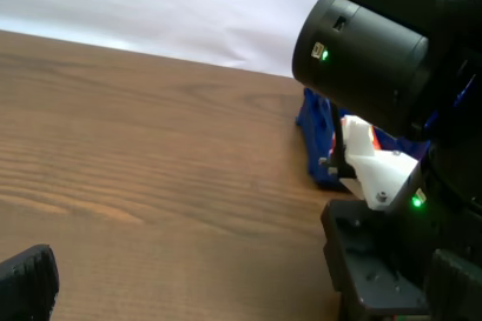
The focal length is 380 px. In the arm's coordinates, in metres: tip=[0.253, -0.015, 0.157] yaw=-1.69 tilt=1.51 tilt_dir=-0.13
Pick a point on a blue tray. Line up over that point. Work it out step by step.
Blue tray: at (314, 131)
Going straight down, the gripper lands: below the picture
Offset right in the picture ≈ 0.094 m
Offset up in the picture ≈ 0.303 m
Picture right, in the arm's axes = (cos(yaw), sin(yaw)) = (cos(-1.69), sin(-1.69)) = (-0.119, -0.993)
Picture up, in the arm's axes = (-sin(yaw), cos(yaw)) = (0.993, -0.119)
Move = offset right × picture right + offset up × picture up = 0.094 × (-0.119, -0.993) + 0.303 × (0.993, -0.119) = (0.290, -0.129) m
Target = tip + move = (0.253, -0.015) + (0.290, -0.129) = (0.543, -0.144) m
Length of the move = √(0.290² + (-0.129)²) = 0.317 m
Already lined up (within 0.02 m)? 0.317 ≥ 0.02, so no
